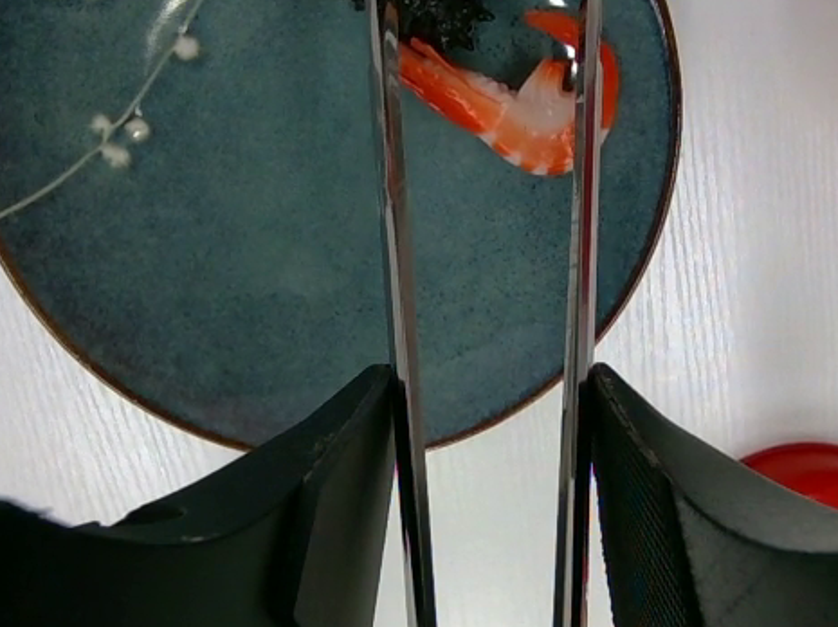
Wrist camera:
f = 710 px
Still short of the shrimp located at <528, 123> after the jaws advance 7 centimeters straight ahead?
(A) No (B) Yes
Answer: B
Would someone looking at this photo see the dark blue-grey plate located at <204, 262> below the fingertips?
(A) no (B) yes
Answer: A
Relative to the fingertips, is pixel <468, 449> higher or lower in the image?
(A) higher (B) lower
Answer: B
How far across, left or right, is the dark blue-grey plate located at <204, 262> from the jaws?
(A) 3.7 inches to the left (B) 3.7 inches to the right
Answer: A
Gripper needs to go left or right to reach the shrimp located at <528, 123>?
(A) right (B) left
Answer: A
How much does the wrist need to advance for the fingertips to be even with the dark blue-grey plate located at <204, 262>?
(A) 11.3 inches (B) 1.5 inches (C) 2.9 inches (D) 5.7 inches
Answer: C
